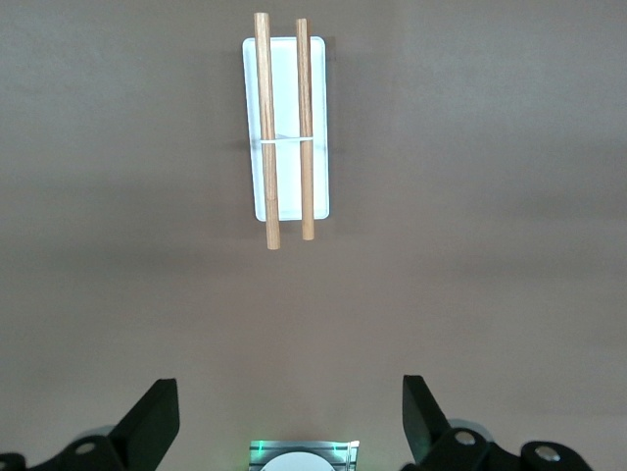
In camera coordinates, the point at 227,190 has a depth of 54.0 cm.
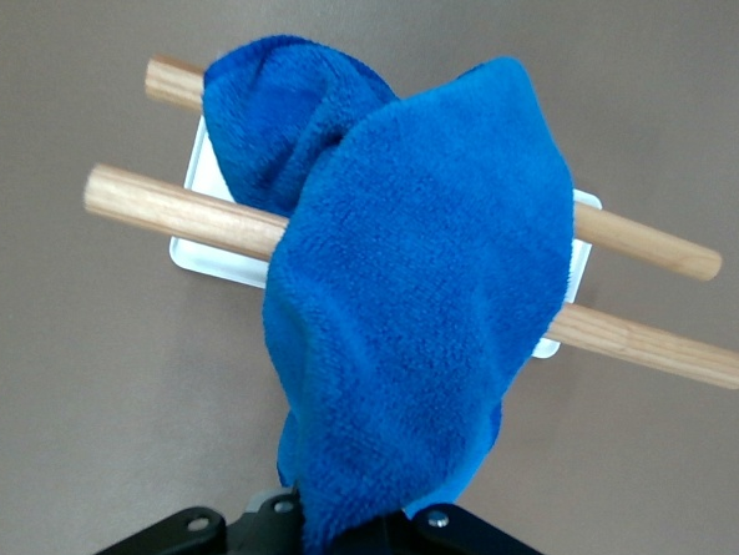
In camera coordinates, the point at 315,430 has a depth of 11.5 cm.
